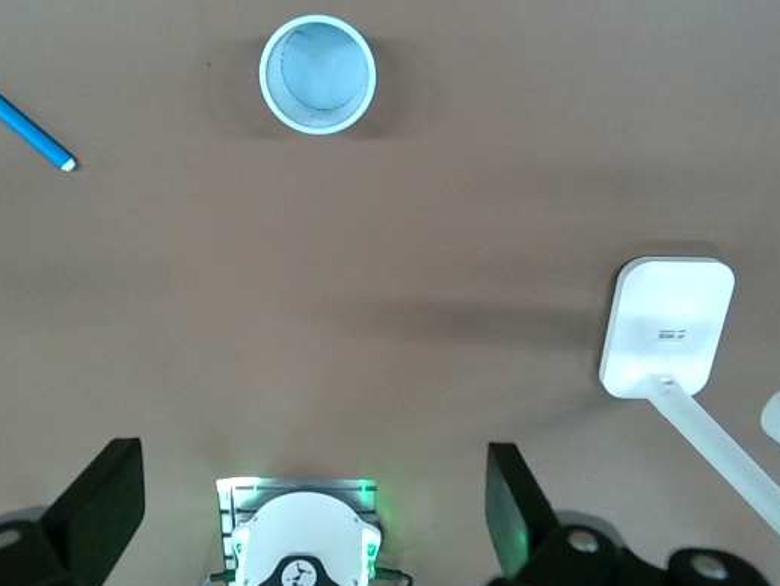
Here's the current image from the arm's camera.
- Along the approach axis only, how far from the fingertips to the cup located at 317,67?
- Approximately 15.5 inches.
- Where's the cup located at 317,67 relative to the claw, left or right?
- Left.
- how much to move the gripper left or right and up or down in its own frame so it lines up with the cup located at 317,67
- Left by 0.9 inches, then up by 7.0 inches.
